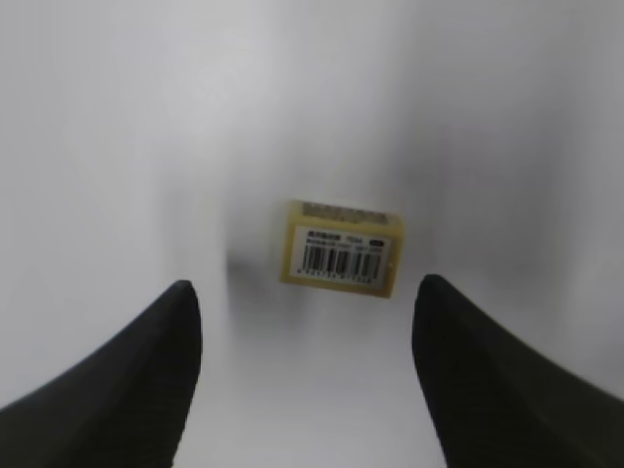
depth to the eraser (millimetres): 127
